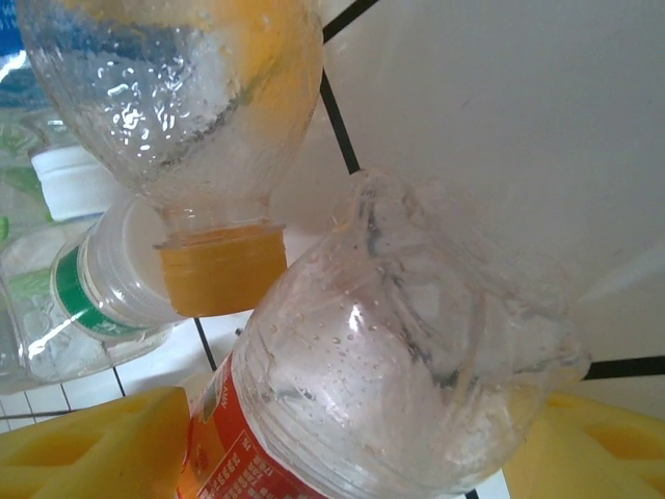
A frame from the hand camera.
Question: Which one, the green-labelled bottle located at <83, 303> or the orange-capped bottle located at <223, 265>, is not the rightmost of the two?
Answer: the green-labelled bottle

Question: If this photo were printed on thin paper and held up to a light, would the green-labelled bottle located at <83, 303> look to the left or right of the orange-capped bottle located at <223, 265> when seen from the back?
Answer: right

